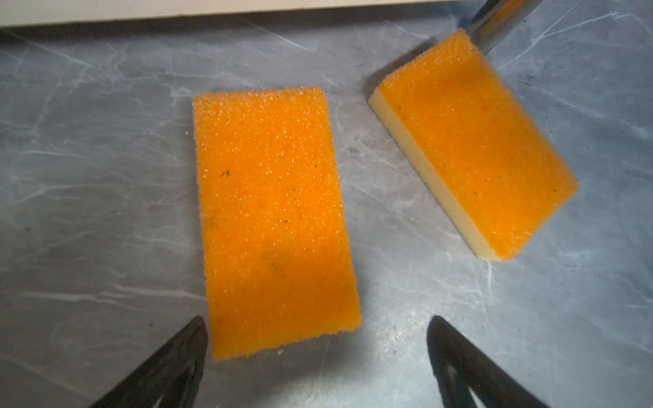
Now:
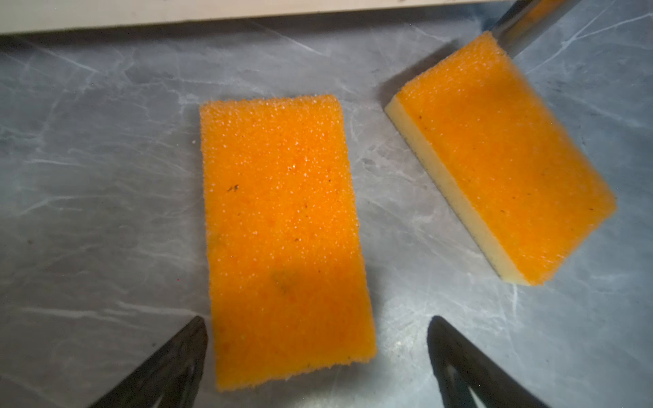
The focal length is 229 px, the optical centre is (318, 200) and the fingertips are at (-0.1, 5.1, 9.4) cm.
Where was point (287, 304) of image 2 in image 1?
[278, 280]
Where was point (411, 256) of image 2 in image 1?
[394, 238]
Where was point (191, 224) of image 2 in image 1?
[185, 211]
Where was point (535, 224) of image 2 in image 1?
[504, 204]
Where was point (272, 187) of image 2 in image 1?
[262, 172]
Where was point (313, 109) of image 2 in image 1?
[300, 100]
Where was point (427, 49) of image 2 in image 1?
[407, 45]
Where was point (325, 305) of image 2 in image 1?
[313, 280]
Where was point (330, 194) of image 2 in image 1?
[316, 179]
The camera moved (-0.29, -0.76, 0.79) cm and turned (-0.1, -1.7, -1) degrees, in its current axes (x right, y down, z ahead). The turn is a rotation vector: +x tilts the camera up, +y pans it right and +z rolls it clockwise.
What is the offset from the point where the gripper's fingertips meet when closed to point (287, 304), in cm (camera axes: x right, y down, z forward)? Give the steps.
Match in image 1: (278, 280)
Lens distortion: small
With the camera's turn undone = (278, 280) rotated by (0.1, 1.7, 1) degrees = (284, 279)
Shift in y = 279 - 304 = -25 px
Pixels from centre = 279 - 200 = 79 px
Depth = (focal length × move down - pixels from centre × move ahead) / shift = (229 × (-0.76) - 79 × 0.79) / (-25) = (-174.04 - 62.41) / (-25) = -236.45 / (-25) = 9.5 cm
Right of the camera ≈ -1.3 cm
Down from the camera ≈ 4.0 cm
From the fingertips = (right, down, depth) - fingertips = (-1.3, 4.0, 9.5) - (-0.1, 5.1, 9.4) = (-1.2, -1.1, 0.1) cm
Between the fingers? maybe
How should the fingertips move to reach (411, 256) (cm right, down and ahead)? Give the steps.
Match in image 1: (394, 238)
Lens distortion: small
With the camera's turn undone = (394, 238) rotated by (0.1, 1.7, 1) degrees = (401, 239)
Shift in y = 239 - 256 = -17 px
Pixels from centre = 239 - 200 = 39 px
Depth = (focal length × move down - pixels from centre × move ahead) / shift = (229 × (-0.76) - 39 × 0.79) / (-17) = (-174.04 - 30.81) / (-17) = -204.85 / (-17) = 12.0 cm
Right of the camera ≈ 4.9 cm
Down from the camera ≈ 2.8 cm
From the fingertips = (right, down, depth) - fingertips = (4.9, 2.8, 12.0) - (-0.1, 5.1, 9.4) = (5.0, -2.3, 2.6) cm
Between the fingers? no
